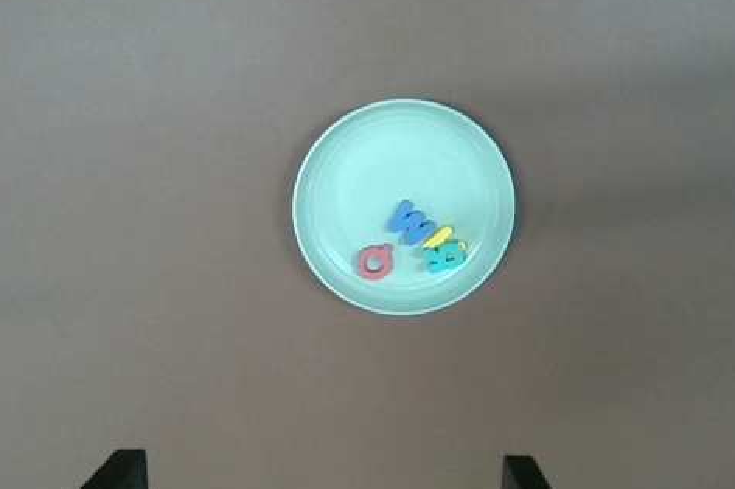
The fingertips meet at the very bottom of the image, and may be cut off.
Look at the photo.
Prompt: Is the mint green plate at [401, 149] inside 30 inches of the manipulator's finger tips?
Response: Yes

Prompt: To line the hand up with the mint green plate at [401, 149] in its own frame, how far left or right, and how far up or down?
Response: Right: 1.7 inches / up: 5.0 inches

